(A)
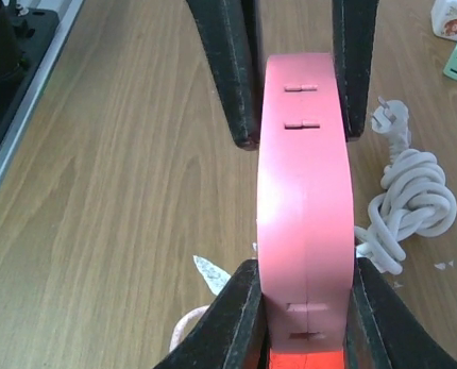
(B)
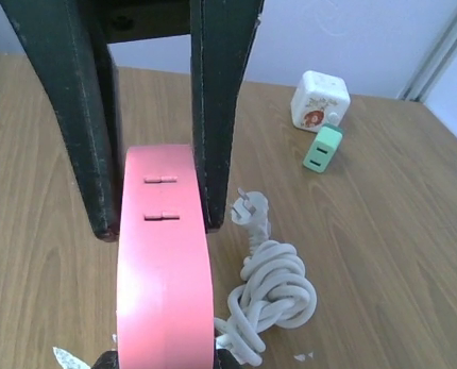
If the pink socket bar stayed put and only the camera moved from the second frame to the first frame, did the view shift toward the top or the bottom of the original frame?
The bottom
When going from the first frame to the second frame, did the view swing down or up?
Up
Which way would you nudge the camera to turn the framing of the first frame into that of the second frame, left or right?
Right
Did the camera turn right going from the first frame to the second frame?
Yes
